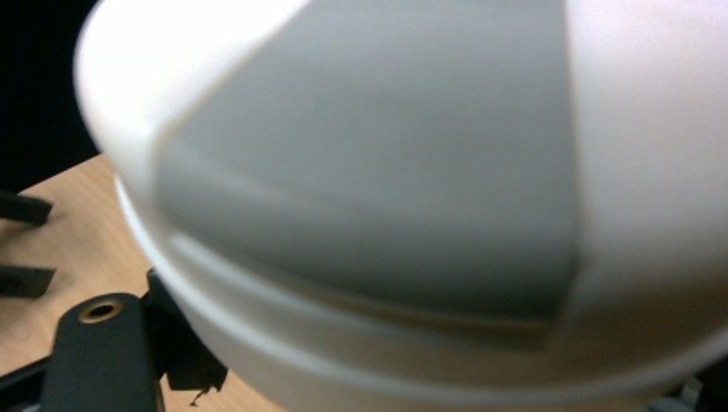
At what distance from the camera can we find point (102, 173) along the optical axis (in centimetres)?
41.2

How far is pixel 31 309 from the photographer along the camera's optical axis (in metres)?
0.280

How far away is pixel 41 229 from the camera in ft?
1.144

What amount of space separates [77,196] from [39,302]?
0.135m

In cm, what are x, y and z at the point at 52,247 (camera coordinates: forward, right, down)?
(33.1, -26.7, 3.6)

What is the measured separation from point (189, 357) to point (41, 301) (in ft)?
0.992

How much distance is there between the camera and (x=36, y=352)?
254 mm

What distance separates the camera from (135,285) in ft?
0.972

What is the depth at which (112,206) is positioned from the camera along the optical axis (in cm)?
37.3

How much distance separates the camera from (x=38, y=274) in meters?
0.277

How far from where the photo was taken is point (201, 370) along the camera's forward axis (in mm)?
71

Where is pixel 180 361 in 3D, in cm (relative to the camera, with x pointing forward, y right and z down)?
(7.0, -3.4, 2.8)

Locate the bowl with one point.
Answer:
[418, 185]

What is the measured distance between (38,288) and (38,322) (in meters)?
0.025
